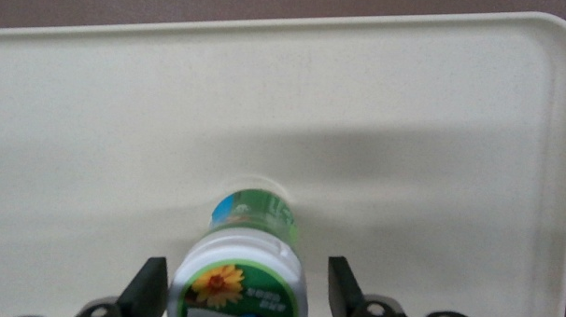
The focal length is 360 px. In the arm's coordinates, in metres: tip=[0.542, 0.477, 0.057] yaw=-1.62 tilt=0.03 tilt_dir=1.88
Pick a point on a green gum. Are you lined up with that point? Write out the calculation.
Green gum: pixel (239, 292)
Spot straight below the gripper: (248, 266)
Offset right in the picture ≈ -0.001 m
Offset up in the picture ≈ 0.002 m
Picture right, in the arm's axes = (cos(yaw), sin(yaw)) = (cos(-1.62), sin(-1.62)) = (-0.049, -0.999)
Picture up, in the arm's axes = (-sin(yaw), cos(yaw)) = (0.999, -0.049)
Move = offset right × picture right + offset up × picture up = -0.001 × (-0.049, -0.999) + 0.002 × (0.999, -0.049) = (0.002, 0.001) m
Goal = tip + move = (0.542, 0.477) + (0.002, 0.001) = (0.544, 0.478) m
Distance to move = √(0.002² + 0.001²) = 0.002 m
Lined up (within 0.02 m)? 0.002 < 0.02, so yes
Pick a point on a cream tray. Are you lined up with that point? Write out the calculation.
Cream tray: pixel (417, 104)
Spot straight below the gripper: (248, 266)
Offset right in the picture ≈ 0.093 m
Offset up in the picture ≈ 0.065 m
Picture right, in the arm's axes = (cos(yaw), sin(yaw)) = (cos(-1.62), sin(-1.62)) = (-0.049, -0.999)
Picture up, in the arm's axes = (-sin(yaw), cos(yaw)) = (0.999, -0.049)
Move = offset right × picture right + offset up × picture up = 0.093 × (-0.049, -0.999) + 0.065 × (0.999, -0.049) = (0.060, -0.096) m
Goal = tip + move = (0.542, 0.477) + (0.060, -0.096) = (0.602, 0.381) m
Distance to move = √(0.060² + (-0.096)²) = 0.113 m
Lined up (within 0.02 m)? 0.113 ≥ 0.02, so no
